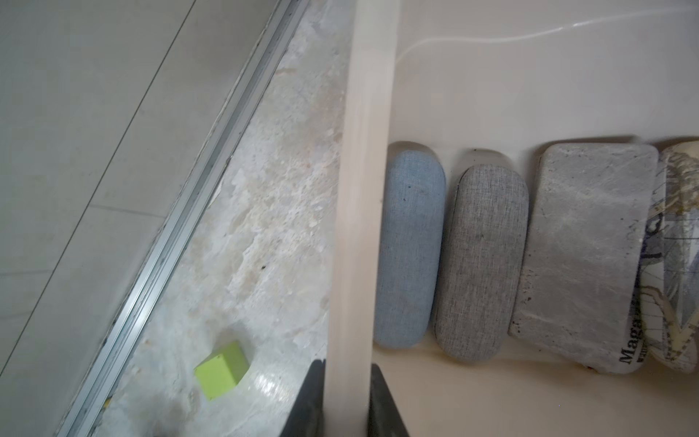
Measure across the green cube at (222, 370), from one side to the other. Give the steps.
True size ≈ 3.4 cm
Edge pixels: (211, 353), (233, 387)
Size in the image = √((233 - 211)² + (387 - 353)²) = 40 px
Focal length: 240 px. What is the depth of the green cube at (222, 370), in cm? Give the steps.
Distance from the camera = focal length · true size / size in the image = 240 · 3.4 / 40 = 20.4 cm
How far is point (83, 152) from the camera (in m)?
0.186
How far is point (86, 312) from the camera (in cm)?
24.7
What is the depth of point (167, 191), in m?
0.273
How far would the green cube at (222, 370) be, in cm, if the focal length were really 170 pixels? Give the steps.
Distance from the camera = focal length · true size / size in the image = 170 · 3.4 / 40 = 14.4 cm
